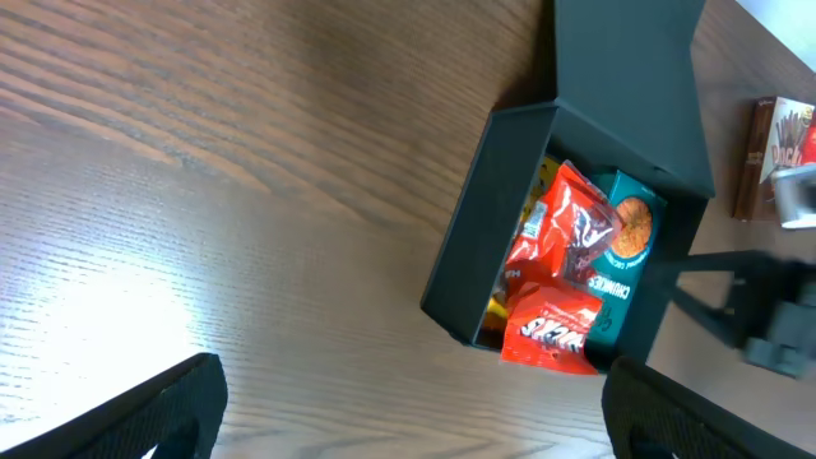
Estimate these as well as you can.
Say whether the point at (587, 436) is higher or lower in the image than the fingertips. The point at (587, 436) is lower in the image.
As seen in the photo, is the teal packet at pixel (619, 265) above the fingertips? Yes.
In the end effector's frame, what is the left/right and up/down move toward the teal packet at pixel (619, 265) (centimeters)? You'd move 19.3 centimeters to the right and 12.6 centimeters down.
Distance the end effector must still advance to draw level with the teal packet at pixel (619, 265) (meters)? The teal packet at pixel (619, 265): 0.259 meters.
